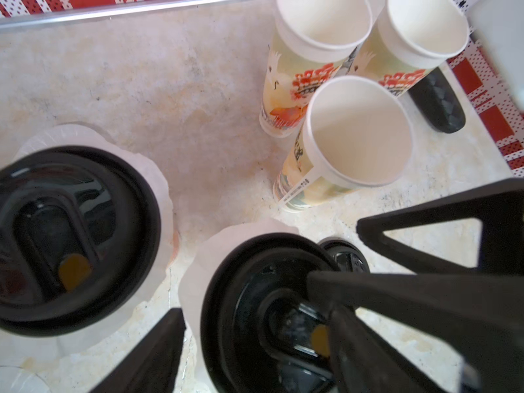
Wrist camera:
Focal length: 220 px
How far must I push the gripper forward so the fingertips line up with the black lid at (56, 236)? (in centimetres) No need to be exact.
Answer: around 2 cm
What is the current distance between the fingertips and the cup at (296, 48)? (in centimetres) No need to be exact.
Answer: around 20 cm
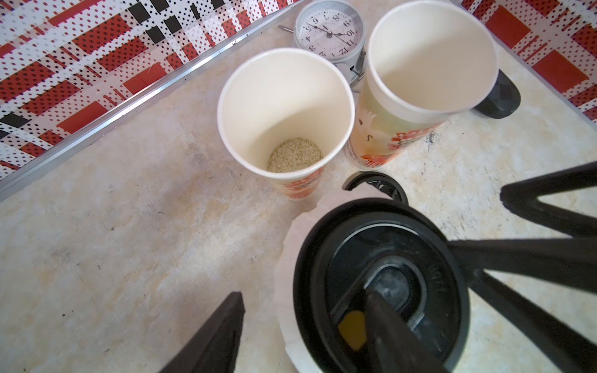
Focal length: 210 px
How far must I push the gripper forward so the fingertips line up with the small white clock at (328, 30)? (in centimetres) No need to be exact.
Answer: around 31 cm
